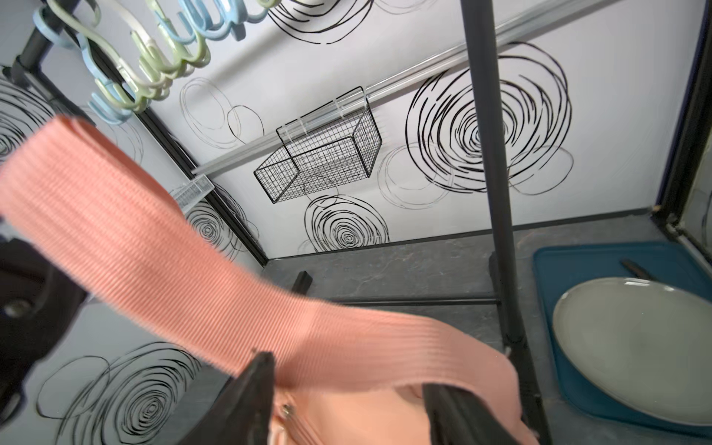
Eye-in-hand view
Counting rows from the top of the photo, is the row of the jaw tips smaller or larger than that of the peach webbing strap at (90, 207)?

Larger.

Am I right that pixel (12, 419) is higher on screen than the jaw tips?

No.

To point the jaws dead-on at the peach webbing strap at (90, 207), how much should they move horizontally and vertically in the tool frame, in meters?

0.104 m to the left; 0.048 m up.

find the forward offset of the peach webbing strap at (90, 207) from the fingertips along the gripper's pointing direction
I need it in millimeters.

27 mm.

